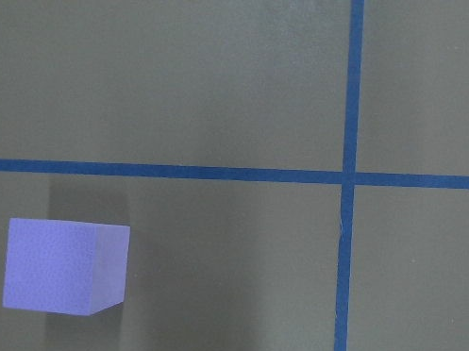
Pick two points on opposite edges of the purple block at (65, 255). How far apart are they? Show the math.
Physical span ≈ 6.2 cm
Edges: (61, 313), (69, 221)
Apparent span = √((69 − 61)² + (313 − 221)²) = 92 px
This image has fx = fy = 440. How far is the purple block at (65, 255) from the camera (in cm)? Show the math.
Distance = focal length × physical span / apparent span = 440 × 6.2 / 92 = 29.7 cm
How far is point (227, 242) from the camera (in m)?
0.347
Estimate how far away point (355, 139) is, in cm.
34.2
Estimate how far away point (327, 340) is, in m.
0.345
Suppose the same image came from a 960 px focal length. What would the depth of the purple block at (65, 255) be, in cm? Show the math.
Distance = focal length × physical span / apparent span = 960 × 6.2 / 92 = 64.7 cm
